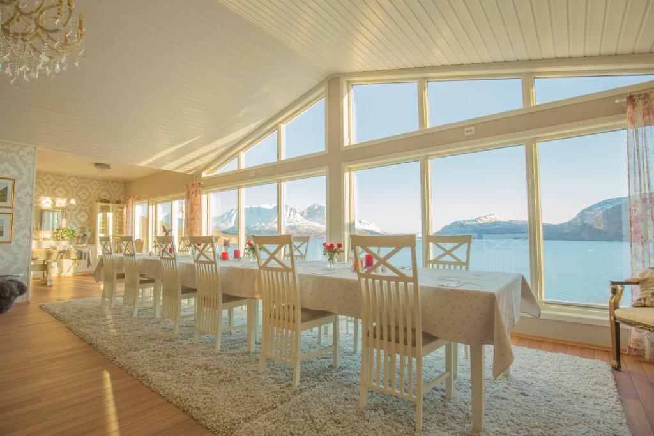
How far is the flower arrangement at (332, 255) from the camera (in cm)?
299.0
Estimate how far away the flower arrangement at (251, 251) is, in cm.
398.5
